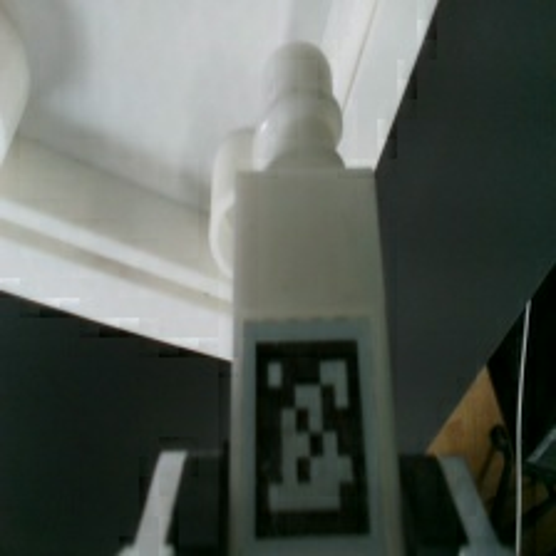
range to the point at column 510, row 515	1853 millimeters
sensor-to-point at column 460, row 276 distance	242 millimeters
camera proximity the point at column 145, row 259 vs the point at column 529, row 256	The point at column 145, row 259
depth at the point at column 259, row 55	171 millimeters
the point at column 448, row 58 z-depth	183 millimeters
